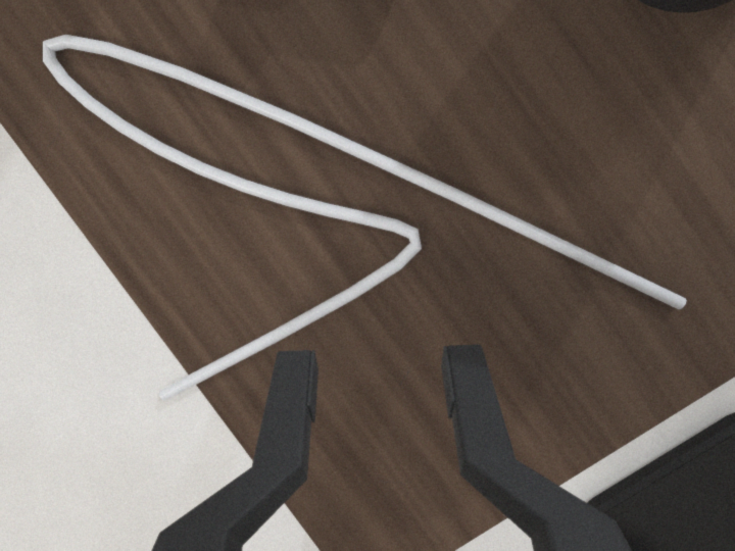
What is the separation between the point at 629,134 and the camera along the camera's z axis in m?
0.155

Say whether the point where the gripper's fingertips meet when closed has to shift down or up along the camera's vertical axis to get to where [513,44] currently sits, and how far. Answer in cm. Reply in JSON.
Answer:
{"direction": "up", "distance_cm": 9.7}

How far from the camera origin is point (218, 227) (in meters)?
0.168

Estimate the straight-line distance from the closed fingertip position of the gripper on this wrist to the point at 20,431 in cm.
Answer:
15.4

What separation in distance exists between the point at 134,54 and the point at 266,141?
5.3 centimetres

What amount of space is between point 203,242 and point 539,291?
0.389ft

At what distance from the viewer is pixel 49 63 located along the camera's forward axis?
0.164 meters

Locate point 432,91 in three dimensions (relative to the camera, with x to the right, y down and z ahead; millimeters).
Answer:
(22, -62, 158)

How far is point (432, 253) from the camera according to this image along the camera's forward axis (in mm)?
163

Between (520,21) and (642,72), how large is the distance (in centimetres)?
4.3

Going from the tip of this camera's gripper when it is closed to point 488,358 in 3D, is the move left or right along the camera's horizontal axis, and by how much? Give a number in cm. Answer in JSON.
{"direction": "right", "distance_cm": 3.9}

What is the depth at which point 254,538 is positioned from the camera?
179mm

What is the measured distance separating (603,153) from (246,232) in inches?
4.86

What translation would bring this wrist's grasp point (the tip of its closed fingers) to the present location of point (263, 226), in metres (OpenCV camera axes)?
(-0.040, -0.039, 0.044)

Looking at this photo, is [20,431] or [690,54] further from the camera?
[20,431]

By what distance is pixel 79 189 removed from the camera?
17.1cm

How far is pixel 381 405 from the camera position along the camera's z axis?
17.0cm

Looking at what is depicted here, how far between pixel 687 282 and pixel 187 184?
0.174m

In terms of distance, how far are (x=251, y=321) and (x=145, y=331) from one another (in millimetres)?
40

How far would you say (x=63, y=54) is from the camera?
0.549 feet

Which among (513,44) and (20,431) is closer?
(513,44)

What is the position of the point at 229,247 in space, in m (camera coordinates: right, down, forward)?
(-0.049, -0.010, 0.169)

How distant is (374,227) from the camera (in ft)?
0.530

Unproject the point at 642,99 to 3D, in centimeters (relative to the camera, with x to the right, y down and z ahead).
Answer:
(8.9, -5.7, 15.3)
